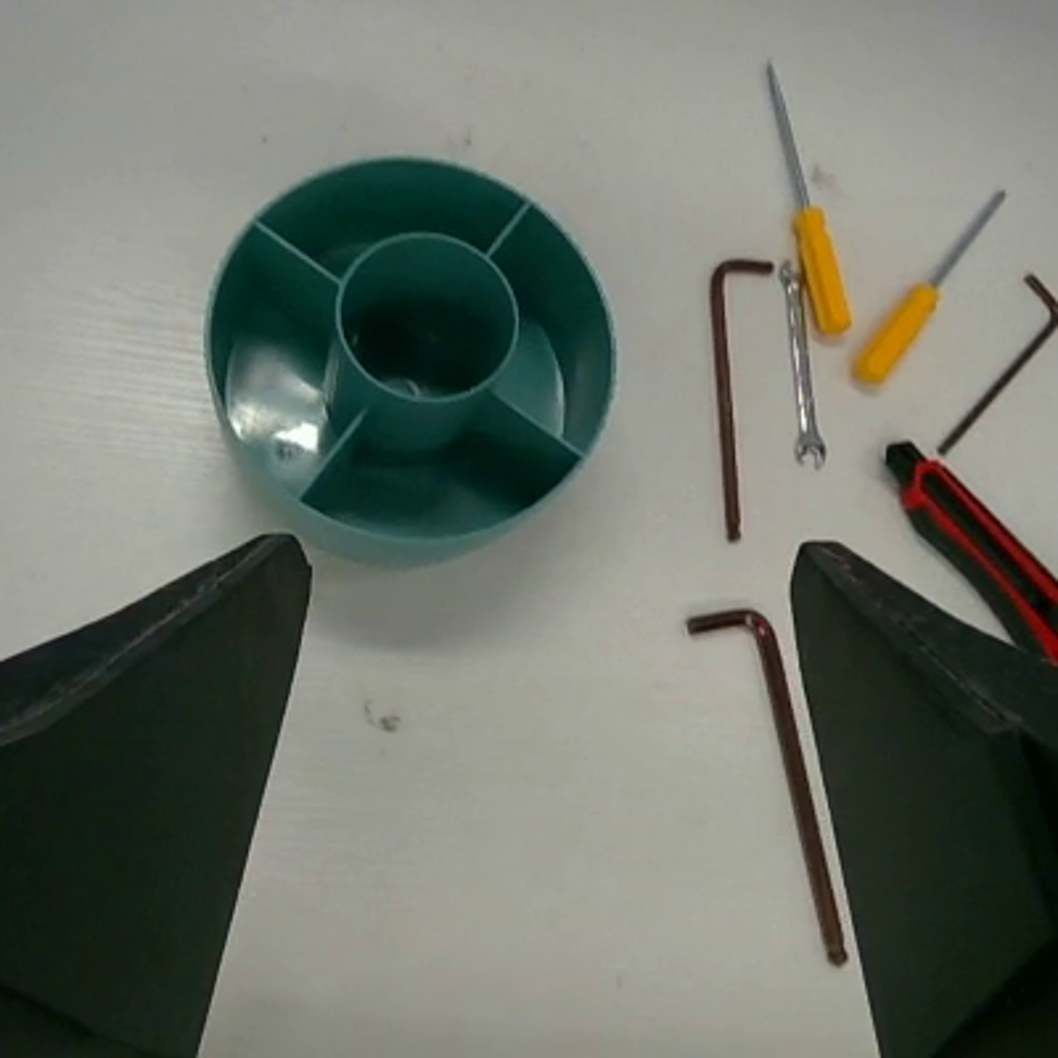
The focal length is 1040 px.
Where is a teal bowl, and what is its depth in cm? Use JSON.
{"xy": [413, 331], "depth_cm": 41.9}
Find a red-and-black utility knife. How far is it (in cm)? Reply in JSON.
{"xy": [1030, 601], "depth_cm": 50.1}
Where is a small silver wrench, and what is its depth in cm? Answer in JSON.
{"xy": [813, 448], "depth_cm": 50.9}
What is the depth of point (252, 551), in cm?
13.3
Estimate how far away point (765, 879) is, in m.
0.452
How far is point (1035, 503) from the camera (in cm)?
53.9
